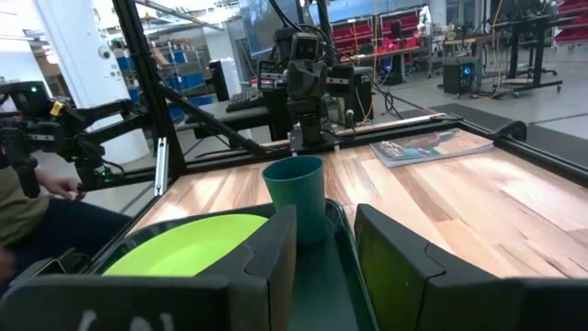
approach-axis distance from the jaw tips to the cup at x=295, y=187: 24.7 cm.
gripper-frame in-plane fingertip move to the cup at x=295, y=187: Left by 1.4 cm / down by 9.9 cm.
